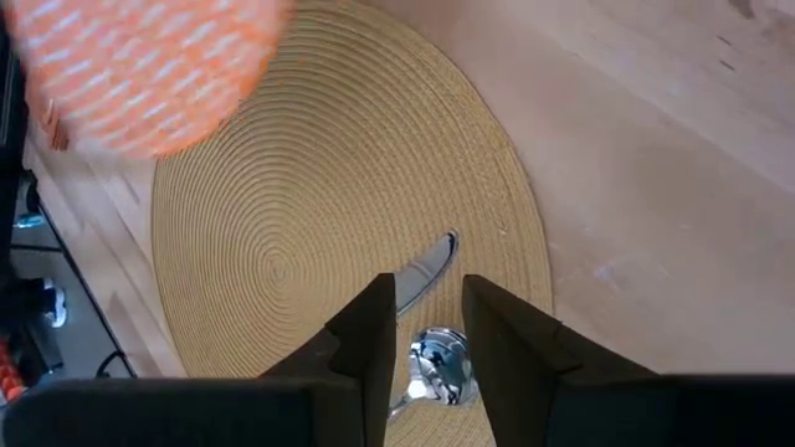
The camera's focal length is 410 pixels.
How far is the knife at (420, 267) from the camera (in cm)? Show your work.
Actual size ≈ 1.8 cm
Edges: (413, 259), (434, 283)
Size in pixels = √((434 - 413)² + (283 - 259)²) = 32 px
Distance from the camera = focal length · actual size / size in pixels = 410 · 1.8 / 32 = 23.1 cm
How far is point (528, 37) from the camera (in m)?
0.185
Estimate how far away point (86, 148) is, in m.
0.461
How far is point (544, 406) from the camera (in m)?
0.063
